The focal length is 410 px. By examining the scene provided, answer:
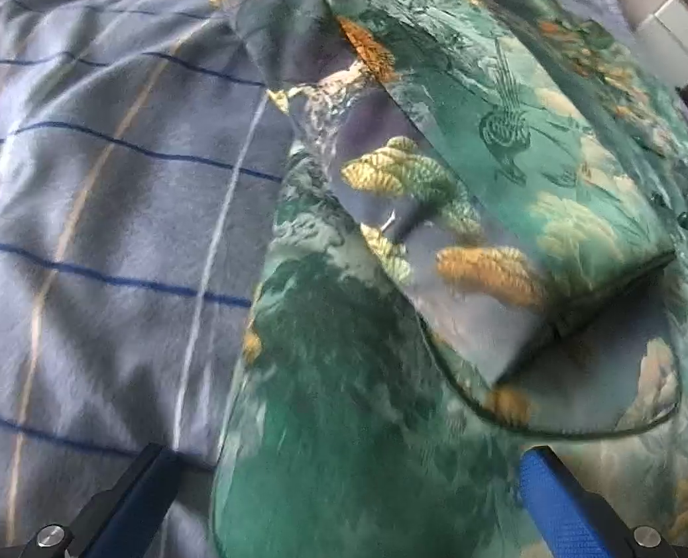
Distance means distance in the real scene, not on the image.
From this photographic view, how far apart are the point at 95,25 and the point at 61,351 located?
185mm

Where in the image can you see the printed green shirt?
(483, 239)

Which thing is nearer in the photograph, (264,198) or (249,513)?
(249,513)

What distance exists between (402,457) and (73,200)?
0.441 feet

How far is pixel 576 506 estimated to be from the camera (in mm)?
70

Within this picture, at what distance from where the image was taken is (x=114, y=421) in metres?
0.095

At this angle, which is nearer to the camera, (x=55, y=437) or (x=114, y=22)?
(x=55, y=437)

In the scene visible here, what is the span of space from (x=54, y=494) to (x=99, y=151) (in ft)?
0.388

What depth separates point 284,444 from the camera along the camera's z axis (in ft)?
0.310

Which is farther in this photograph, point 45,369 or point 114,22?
point 114,22

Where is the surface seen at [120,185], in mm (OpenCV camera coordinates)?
(-78, -35, 127)

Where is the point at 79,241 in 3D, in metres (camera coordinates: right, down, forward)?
(-0.087, -0.015, 0.114)

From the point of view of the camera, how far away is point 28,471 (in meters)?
0.080

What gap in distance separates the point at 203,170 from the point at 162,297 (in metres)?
0.051

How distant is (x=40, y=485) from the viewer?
80mm

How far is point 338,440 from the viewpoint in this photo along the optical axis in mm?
96

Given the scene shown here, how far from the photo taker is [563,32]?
31.4cm

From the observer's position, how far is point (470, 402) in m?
0.111
